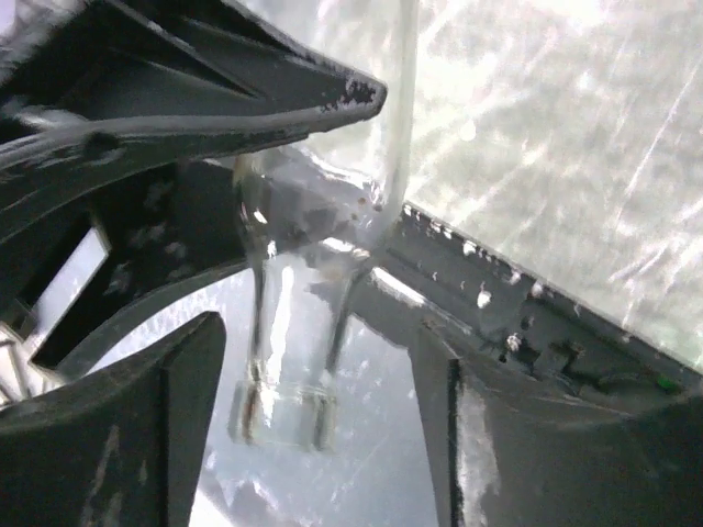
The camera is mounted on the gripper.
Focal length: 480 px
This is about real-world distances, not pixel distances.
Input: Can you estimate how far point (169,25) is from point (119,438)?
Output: 11.3 cm
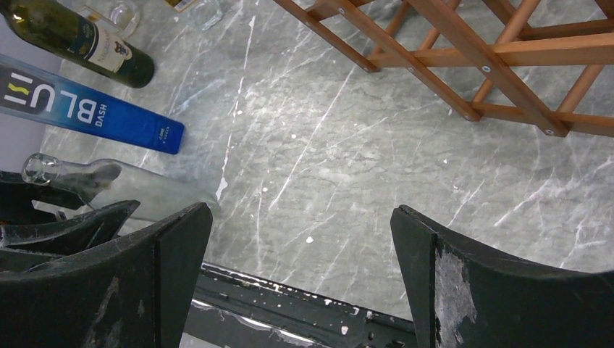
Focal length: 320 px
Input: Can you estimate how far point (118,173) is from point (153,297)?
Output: 35.1 cm
